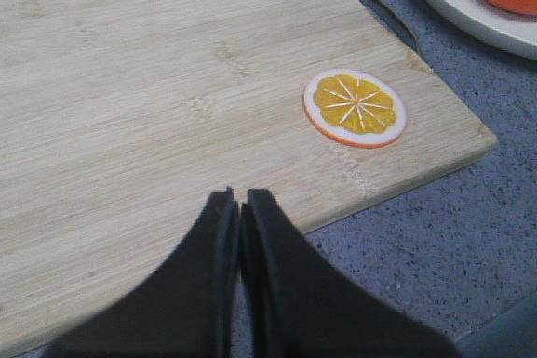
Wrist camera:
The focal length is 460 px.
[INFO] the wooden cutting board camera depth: 25.9 cm
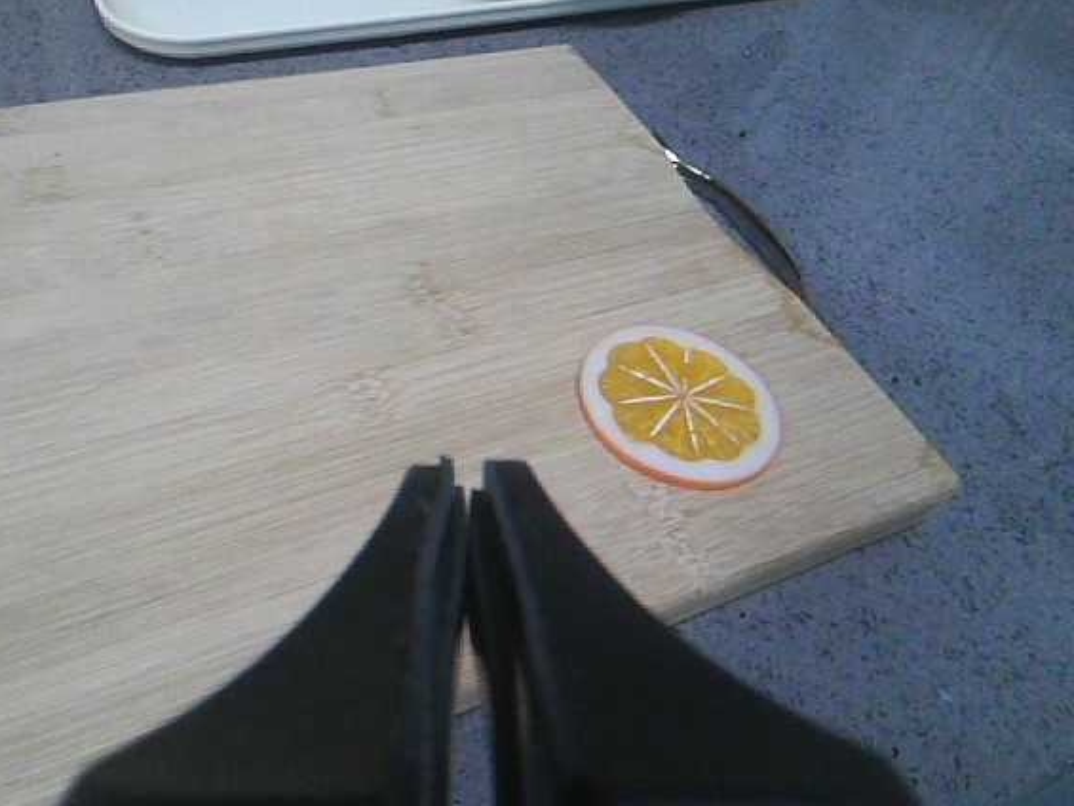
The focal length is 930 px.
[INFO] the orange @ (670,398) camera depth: 26.9 cm
